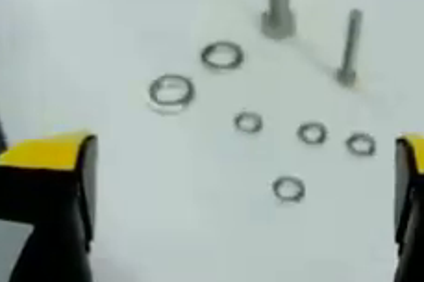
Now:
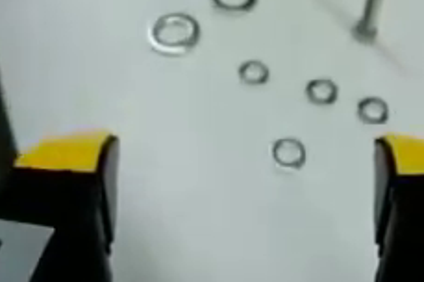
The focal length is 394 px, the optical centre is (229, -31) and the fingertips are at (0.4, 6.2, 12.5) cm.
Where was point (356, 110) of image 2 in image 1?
[345, 146]
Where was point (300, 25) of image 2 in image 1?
[286, 76]
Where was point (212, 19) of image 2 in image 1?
[204, 78]
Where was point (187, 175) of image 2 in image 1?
[197, 217]
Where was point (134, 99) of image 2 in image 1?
[135, 153]
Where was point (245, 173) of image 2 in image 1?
[245, 213]
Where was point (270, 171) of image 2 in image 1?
[270, 207]
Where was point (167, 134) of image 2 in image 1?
[173, 183]
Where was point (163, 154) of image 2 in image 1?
[166, 202]
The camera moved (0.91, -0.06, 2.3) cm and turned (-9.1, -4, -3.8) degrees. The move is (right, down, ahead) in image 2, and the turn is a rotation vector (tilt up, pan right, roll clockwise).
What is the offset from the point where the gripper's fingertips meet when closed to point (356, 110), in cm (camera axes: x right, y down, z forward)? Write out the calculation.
In image 1: (345, 146)
Lens distortion: too large to triangulate
Depth ≈ 20.4 cm
Right of the camera ≈ 7.2 cm
Down from the camera ≈ 8.0 cm
Offset = (right, down, depth) - fingertips = (7.2, 8.0, 20.4) - (0.4, 6.2, 12.5) = (6.8, 1.8, 7.9) cm
Would closing now pinch that exact spot? no
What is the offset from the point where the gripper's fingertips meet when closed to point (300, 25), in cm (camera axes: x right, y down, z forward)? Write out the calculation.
In image 1: (286, 76)
Lens distortion: small
Corrected for the turn = (286, 76) rotated by (9.1, 4, 3.8) degrees = (307, 16)
Parallax in y = 16 - 25 = -9 px, too small to triangulate
Depth ≈ 26.2 cm
Right of the camera ≈ 4.9 cm
Down from the camera ≈ 3.8 cm
Offset = (right, down, depth) - fingertips = (4.9, 3.8, 26.2) - (0.4, 6.2, 12.5) = (4.5, -2.4, 13.7) cm
Would closing now pinch that exact spot? no
